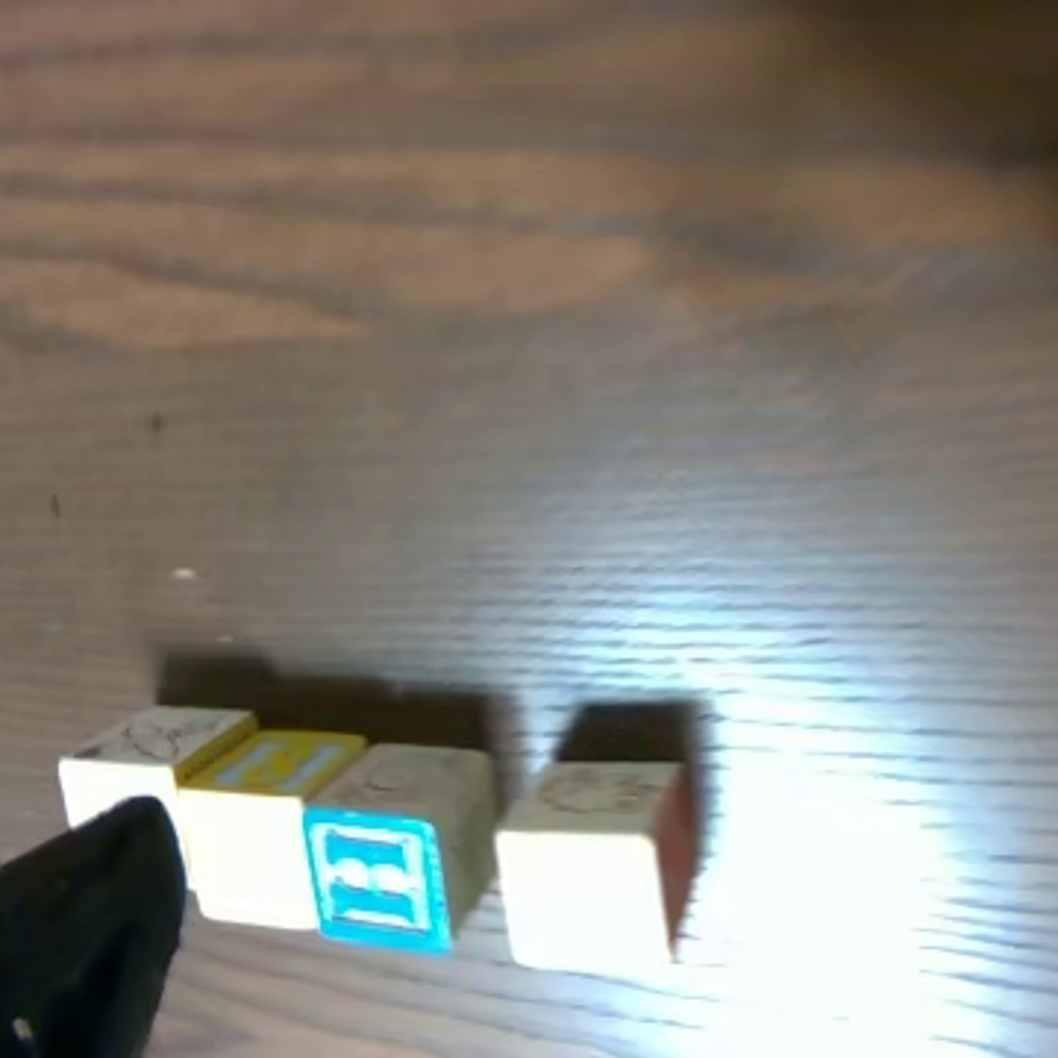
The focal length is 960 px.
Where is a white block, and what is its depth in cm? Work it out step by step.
Position in the image: (595, 841)
Edge pixels: (596, 762), (596, 971)
Size in pixels = 971 - 762 = 209 px
Actual size: about 4.0 cm
Distance from the camera = focal length * actual size / size in pixels = 960 * 4.0 / 209 = 18.4 cm
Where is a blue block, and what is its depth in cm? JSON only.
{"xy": [380, 883], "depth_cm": 19.1}
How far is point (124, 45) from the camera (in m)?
0.198
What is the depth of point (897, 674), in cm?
18.5
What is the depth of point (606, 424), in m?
0.189
